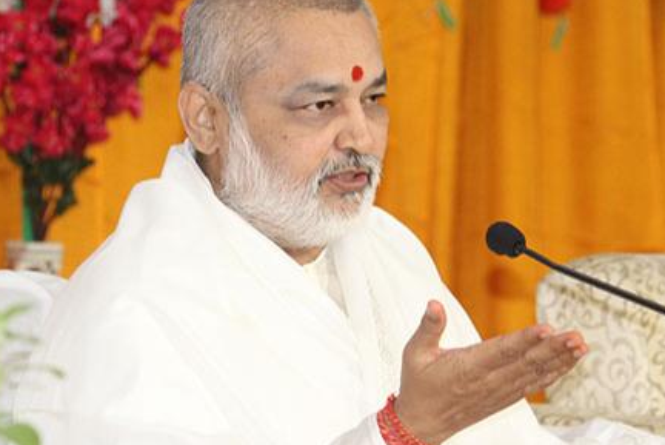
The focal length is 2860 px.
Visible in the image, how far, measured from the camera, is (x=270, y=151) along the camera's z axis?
4232mm

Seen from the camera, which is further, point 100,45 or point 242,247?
point 100,45

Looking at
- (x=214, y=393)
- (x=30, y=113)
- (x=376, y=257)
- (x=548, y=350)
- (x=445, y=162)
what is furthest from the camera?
(x=445, y=162)

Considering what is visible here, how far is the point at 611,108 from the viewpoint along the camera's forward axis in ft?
27.4

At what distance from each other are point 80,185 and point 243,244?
2.73 metres

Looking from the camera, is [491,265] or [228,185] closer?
[228,185]

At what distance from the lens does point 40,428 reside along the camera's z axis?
362 cm

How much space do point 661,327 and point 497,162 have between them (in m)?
1.97

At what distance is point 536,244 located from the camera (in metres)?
8.30

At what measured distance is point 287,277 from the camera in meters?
4.01

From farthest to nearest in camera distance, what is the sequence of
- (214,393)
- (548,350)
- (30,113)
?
1. (30,113)
2. (214,393)
3. (548,350)

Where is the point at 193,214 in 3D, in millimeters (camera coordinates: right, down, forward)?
(-196, -11, 4023)

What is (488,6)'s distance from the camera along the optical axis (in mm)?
8247

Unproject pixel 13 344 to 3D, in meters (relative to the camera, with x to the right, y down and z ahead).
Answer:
(-0.46, 0.18, 4.13)

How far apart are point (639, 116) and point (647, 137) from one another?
7 cm

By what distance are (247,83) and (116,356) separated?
74 cm

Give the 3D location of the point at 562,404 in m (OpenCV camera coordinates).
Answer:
(0.51, 0.40, 6.29)

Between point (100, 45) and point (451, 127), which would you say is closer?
point (100, 45)

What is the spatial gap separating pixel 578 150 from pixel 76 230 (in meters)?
2.23

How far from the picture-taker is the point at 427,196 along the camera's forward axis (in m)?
8.03

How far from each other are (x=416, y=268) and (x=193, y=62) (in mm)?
499

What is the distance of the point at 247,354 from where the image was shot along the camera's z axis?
12.5 ft

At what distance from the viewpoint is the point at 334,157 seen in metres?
4.18
